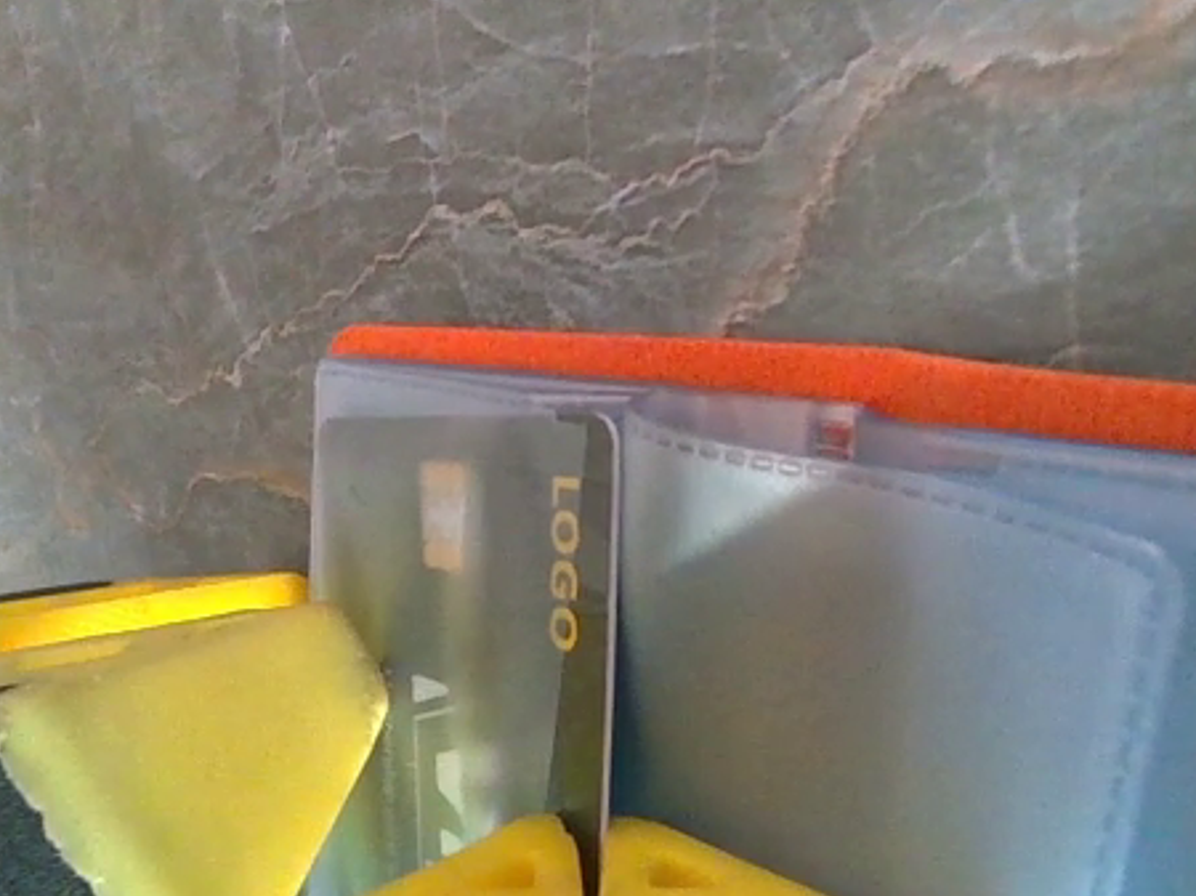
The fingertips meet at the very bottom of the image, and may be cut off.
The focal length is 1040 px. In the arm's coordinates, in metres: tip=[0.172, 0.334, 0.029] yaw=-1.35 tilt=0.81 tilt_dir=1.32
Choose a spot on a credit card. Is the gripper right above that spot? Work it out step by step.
Credit card: pixel (458, 612)
Going straight down, the gripper lands at: (698, 822)
Error right in the picture ~ -0.022 m
Error up in the picture ~ 0.019 m
Picture right, in the arm's axes = (cos(yaw), sin(yaw)) = (cos(-1.35), sin(-1.35)) = (0.219, -0.976)
Picture up, in the arm's axes = (-sin(yaw), cos(yaw)) = (0.976, 0.219)
Move = error right * picture right + error up * picture up = -0.022 * (0.219, -0.976) + 0.019 * (0.976, 0.219) = (0.014, 0.026) m
New position = tip + move = (0.172, 0.334) + (0.014, 0.026) = (0.186, 0.360) m
Distance to move = sqrt(0.014**2 + 0.026**2) = 0.030 m
Lined up (within 0.02 m)? 0.030 >= 0.02, so no
